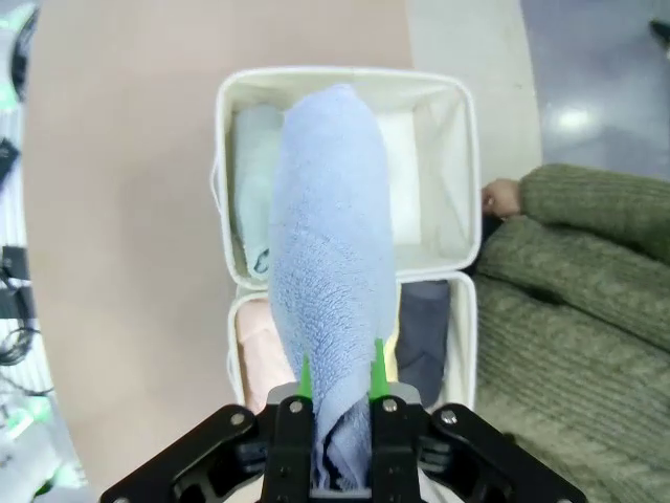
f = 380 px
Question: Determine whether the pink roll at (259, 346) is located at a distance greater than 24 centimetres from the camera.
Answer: Yep

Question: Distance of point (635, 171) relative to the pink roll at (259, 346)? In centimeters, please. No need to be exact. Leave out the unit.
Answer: 249

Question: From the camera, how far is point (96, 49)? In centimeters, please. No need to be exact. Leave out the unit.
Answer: 41

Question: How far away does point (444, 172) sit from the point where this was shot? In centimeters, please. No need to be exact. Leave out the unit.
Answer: 46

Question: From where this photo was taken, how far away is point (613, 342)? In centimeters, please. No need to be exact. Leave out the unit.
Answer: 35

